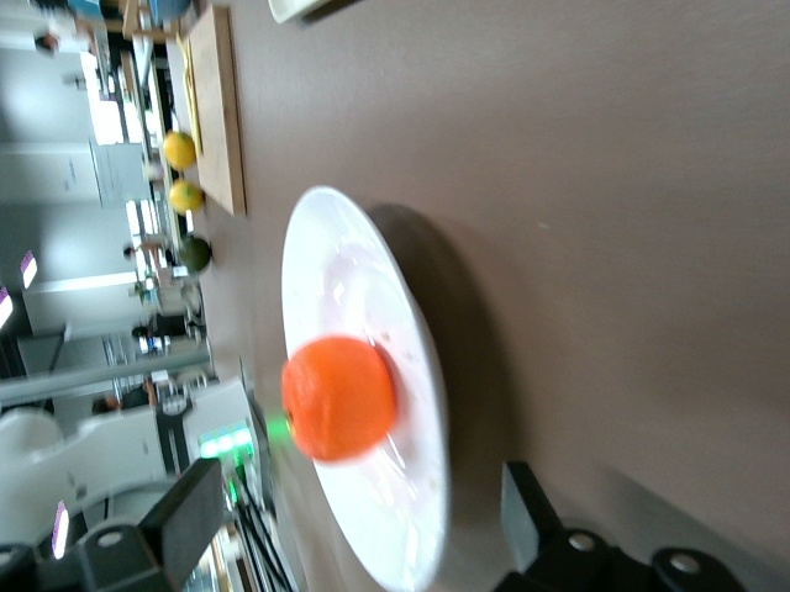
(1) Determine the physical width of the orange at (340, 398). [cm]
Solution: 6.0 centimeters
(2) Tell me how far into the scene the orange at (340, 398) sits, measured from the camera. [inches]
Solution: 9.5 inches
